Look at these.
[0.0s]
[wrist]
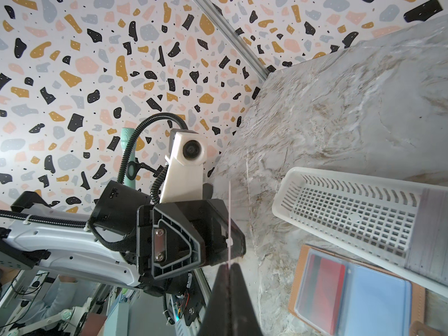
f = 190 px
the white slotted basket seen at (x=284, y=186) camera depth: 39.7 cm.
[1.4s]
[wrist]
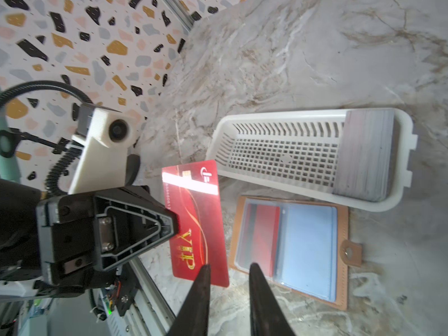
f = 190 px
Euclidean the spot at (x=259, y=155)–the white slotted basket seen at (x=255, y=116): 6.1 cm.
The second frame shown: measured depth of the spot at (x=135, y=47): 65.4 cm.
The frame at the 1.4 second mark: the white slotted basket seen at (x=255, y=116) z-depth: 31.3 cm.
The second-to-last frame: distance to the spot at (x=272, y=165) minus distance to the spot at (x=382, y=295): 28.5 cm.
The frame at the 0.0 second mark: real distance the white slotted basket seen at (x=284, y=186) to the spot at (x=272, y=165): 12.3 cm.
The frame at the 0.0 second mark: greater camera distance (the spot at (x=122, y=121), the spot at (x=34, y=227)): The spot at (x=122, y=121).
